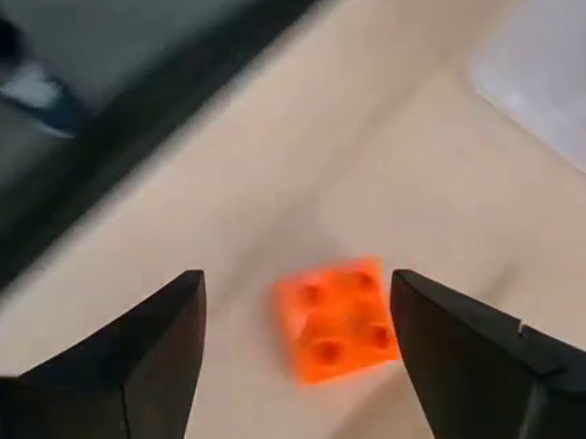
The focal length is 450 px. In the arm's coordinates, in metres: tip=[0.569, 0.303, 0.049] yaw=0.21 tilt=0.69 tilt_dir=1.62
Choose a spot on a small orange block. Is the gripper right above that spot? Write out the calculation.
Small orange block: pixel (331, 307)
Going straight down, the gripper lands at: (281, 304)
Offset right in the image ≈ 0.014 m
Offset up in the image ≈ -0.001 m
Image right, in the arm's axes = (cos(yaw), sin(yaw)) = (cos(0.21), sin(0.21)) = (0.978, 0.208)
Image up, in the arm's axes = (-sin(yaw), cos(yaw)) = (-0.208, 0.978)
Move = offset right × image right + offset up × image up = 0.014 × (0.978, 0.208) + (-0.001) × (-0.208, 0.978) = (0.014, 0.002) m
Target = tip + move = (0.569, 0.303) + (0.014, 0.002) = (0.583, 0.305) m
Distance to move = √(0.014² + 0.002²) = 0.014 m
Lined up (within 0.02 m)? 0.014 < 0.02, so yes
